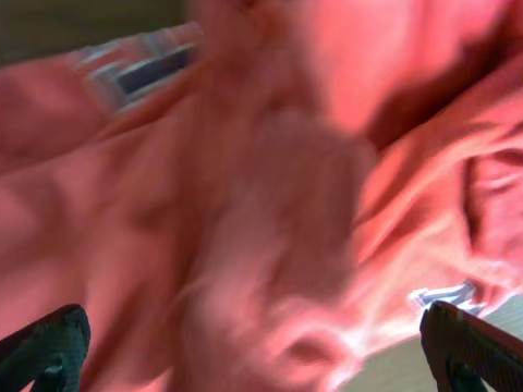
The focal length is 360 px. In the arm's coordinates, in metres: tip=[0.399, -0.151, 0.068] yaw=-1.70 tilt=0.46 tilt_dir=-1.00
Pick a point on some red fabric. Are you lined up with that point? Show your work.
Red fabric: pixel (206, 213)
Spot straight below the gripper: (203, 252)
Offset right in the picture ≈ 0.002 m
Offset up in the picture ≈ 0.015 m
Picture right, in the arm's axes = (cos(yaw), sin(yaw)) = (cos(-1.70), sin(-1.70)) = (-0.129, -0.992)
Picture up, in the arm's axes = (-sin(yaw), cos(yaw)) = (0.992, -0.129)
Move = offset right × picture right + offset up × picture up = 0.002 × (-0.129, -0.992) + 0.015 × (0.992, -0.129) = (0.015, -0.004) m
Target = tip + move = (0.399, -0.151) + (0.015, -0.004) = (0.414, -0.155) m
Length of the move = √(0.015² + (-0.004)²) = 0.016 m
Lined up (within 0.02 m)? 0.016 < 0.02, so yes
